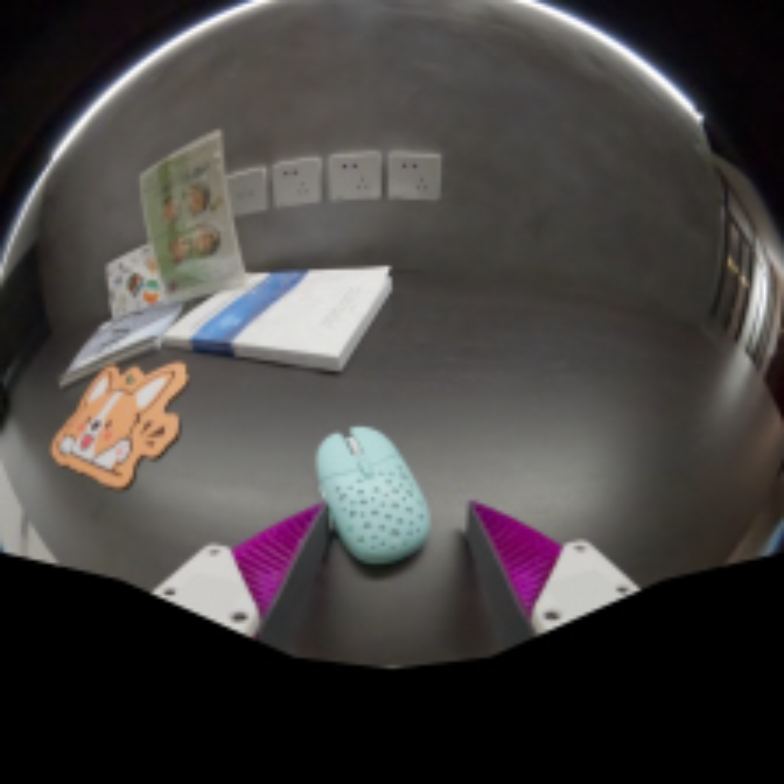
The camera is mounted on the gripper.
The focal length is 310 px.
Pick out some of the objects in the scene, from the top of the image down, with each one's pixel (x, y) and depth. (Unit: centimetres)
- white wall socket: [411, 176], 42.4 cm
- white wall socket: [351, 176], 42.3 cm
- white wall socket: [299, 180], 42.0 cm
- white wall socket: [246, 190], 42.2 cm
- green photo card: [187, 204], 36.2 cm
- white book: [316, 320], 35.8 cm
- mint green computer mouse: [376, 509], 15.6 cm

